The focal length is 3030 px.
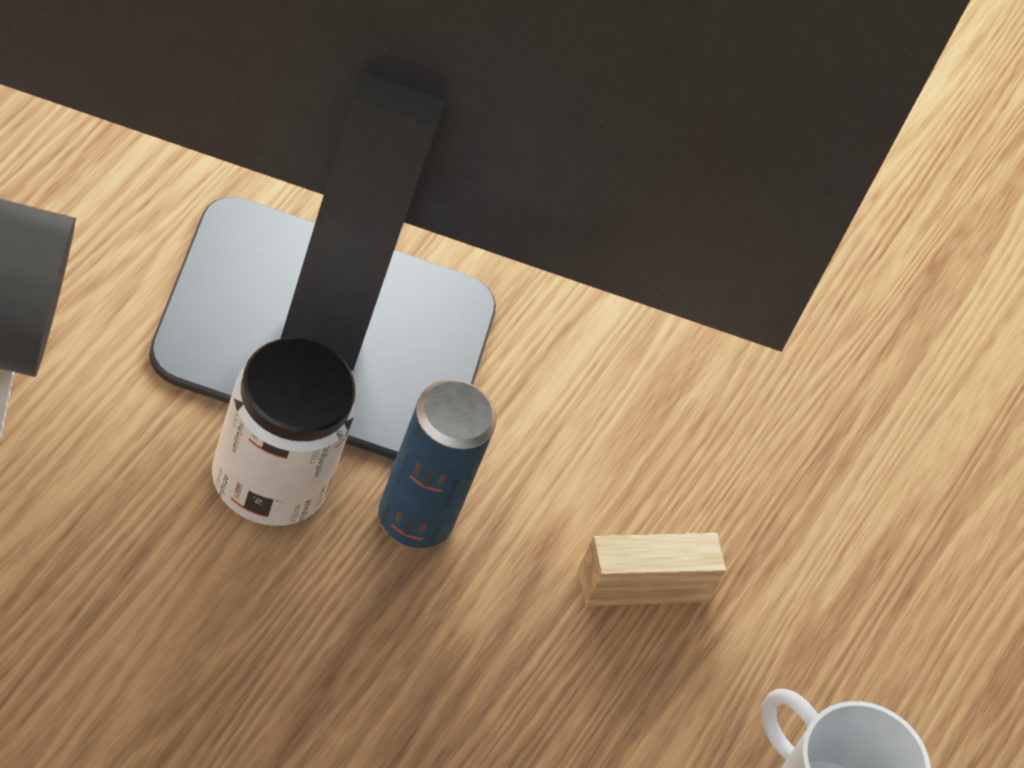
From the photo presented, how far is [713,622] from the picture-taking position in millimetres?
2066

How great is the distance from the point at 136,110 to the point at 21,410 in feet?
0.721

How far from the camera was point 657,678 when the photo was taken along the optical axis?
2030 millimetres

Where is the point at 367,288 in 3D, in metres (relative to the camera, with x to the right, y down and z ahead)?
(-0.097, -0.064, 2.026)

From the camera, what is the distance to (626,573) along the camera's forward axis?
201.9 cm

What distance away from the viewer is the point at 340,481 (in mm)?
2059

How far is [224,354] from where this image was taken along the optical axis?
2083 mm

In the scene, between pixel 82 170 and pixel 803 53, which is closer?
pixel 803 53

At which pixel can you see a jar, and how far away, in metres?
(284,431), 1.934 metres

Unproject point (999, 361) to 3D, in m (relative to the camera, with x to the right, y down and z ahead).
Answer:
(0.363, -0.017, 2.257)

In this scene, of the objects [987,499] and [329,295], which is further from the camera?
[987,499]

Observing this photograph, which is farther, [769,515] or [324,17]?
[769,515]

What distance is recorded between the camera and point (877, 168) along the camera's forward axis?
186.0 centimetres

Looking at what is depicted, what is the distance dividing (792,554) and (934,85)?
1.571 feet

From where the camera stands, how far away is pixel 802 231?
192.1cm

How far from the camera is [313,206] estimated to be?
7.175ft

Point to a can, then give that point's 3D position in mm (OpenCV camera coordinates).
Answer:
(436, 463), at (-49, 51, 1955)

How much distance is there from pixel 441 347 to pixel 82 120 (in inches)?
12.27

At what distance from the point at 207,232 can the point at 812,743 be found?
55.7cm
